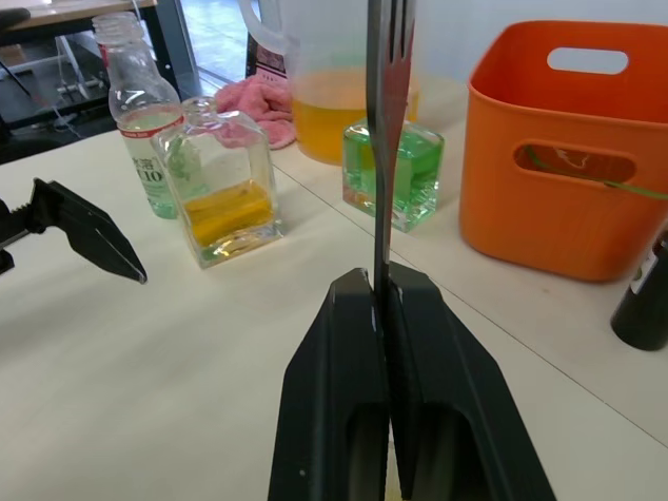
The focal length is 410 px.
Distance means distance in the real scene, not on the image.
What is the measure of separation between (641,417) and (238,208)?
13.15 inches

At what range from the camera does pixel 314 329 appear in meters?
0.075

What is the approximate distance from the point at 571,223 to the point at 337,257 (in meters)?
0.194

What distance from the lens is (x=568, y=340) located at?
0.999 ft

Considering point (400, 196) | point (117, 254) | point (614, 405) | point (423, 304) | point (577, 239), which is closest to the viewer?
point (423, 304)

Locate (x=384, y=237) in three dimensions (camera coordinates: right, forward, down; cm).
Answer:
(1.0, 8.4, -0.3)

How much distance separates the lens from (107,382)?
290 mm

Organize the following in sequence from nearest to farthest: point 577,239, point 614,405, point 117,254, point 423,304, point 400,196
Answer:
1. point 423,304
2. point 117,254
3. point 614,405
4. point 577,239
5. point 400,196

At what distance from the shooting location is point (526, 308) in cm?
32.8

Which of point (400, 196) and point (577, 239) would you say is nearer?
point (577, 239)

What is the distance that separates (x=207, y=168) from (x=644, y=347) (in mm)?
358

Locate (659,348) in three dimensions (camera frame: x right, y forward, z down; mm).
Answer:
(232, 292, 70)

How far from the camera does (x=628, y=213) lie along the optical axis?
0.290m

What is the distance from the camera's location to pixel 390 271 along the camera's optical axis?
8.4cm

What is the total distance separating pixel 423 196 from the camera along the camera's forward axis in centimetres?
40.1

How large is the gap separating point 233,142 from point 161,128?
104mm

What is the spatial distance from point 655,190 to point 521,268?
11.7 centimetres

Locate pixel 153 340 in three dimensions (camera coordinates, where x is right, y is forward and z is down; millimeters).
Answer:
(-140, 318, 69)

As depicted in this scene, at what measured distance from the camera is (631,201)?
283mm

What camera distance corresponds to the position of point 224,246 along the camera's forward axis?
38.1 cm

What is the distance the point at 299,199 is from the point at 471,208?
7.46 inches

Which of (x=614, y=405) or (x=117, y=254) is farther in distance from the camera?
(x=614, y=405)

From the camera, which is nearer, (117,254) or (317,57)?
(117,254)
